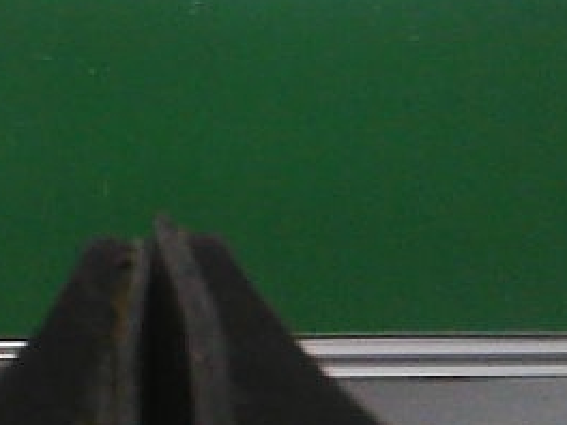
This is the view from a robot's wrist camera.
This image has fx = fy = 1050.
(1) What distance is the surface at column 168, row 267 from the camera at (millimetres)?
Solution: About 107 mm.
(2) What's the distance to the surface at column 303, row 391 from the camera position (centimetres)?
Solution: About 8.4 cm.
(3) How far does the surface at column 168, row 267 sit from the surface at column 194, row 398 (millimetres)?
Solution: Approximately 23 mm.
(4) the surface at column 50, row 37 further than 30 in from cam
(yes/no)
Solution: no
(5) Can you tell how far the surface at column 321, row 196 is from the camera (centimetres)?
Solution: Its depth is about 33.8 cm.
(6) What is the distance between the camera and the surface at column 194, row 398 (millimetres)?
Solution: It's roughly 87 mm from the lens.
